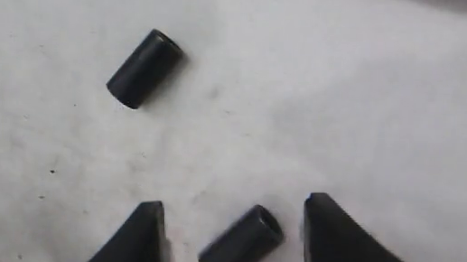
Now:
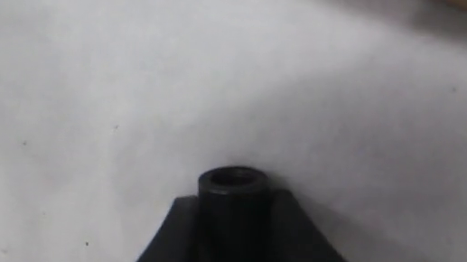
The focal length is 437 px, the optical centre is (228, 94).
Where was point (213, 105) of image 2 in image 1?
[151, 15]
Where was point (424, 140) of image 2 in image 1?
[260, 25]
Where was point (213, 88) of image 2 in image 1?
[151, 6]
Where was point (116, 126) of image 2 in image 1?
[98, 31]
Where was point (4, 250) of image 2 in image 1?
[29, 114]
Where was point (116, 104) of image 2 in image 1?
[99, 18]
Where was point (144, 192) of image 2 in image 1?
[112, 69]
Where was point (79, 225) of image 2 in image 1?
[74, 93]
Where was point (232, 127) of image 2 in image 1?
[161, 27]
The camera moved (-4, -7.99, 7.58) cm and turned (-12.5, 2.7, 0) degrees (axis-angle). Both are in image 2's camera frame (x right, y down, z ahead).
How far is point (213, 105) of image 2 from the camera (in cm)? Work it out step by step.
Match in image 1: (151, 15)
Lens distortion: small
Corrected for the turn = (151, 15) rotated by (12.5, -2.7, 0) degrees = (124, -91)
Disparity in y = -91 - 105 = -196 px
Pixels from centre = -91 - 94 = -185 px
Depth = (focal length · move down - pixels from centre · move ahead) / disparity = (437 · (-7.99) - (-185) · 7.58) / (-196) = (-3491.63 - (-1402.3)) / (-196) = -2089.33 / (-196) = 10.7 cm
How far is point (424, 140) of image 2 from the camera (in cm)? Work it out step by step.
Match in image 1: (260, 25)
Lens distortion: small
Corrected for the turn = (260, 25) rotated by (12.5, -2.7, 0) degrees = (241, -78)
Disparity in y = -78 - 140 = -218 px
Pixels from centre = -78 - 94 = -172 px
Depth = (focal length · move down - pixels from centre · move ahead) / disparity = (437 · (-7.99) - (-172) · 7.58) / (-218) = (-3491.63 - (-1303.76)) / (-218) = -2187.87 / (-218) = 10.0 cm
